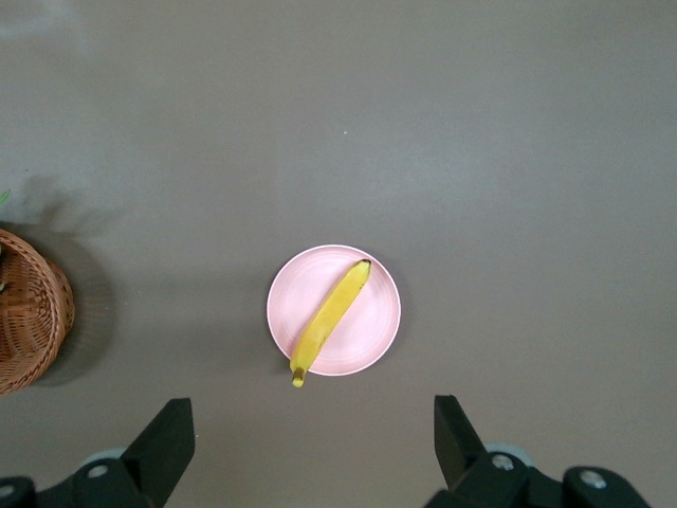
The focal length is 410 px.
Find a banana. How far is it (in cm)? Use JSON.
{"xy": [328, 318], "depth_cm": 58.9}
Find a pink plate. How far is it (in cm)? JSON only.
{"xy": [372, 318], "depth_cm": 62.1}
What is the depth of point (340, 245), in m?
0.618
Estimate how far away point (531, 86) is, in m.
0.595
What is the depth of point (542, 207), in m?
0.610
